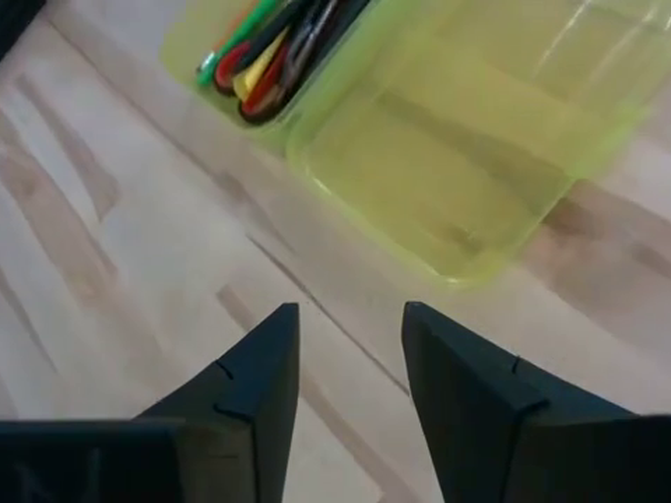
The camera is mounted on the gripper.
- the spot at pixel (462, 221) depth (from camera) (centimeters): 25.8
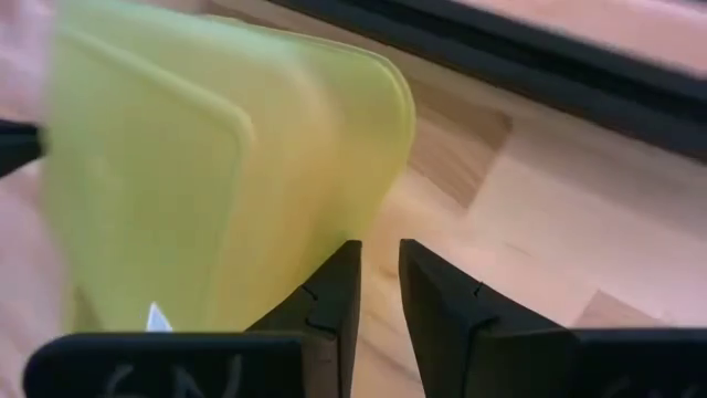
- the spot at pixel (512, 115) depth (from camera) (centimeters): 15.1
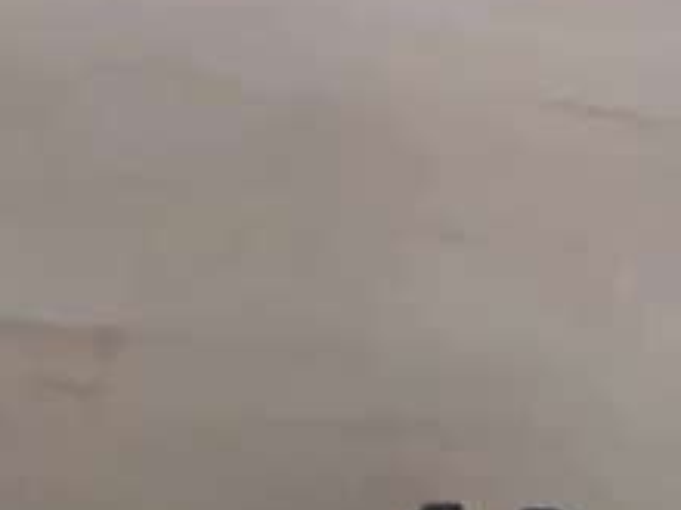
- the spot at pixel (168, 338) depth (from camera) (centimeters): 13.1
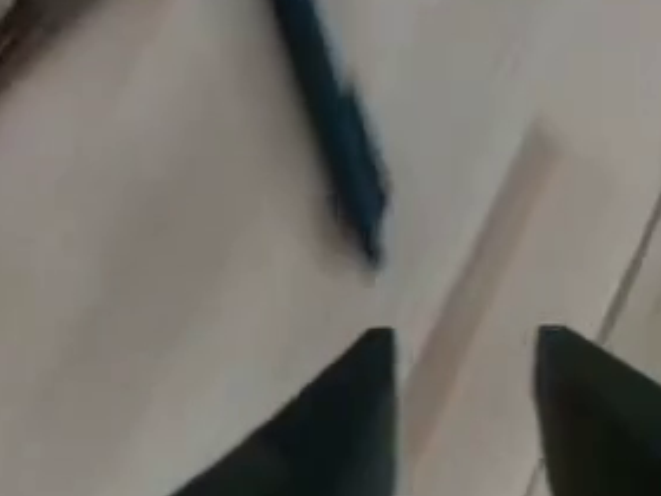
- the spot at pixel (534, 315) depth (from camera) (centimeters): 19.8
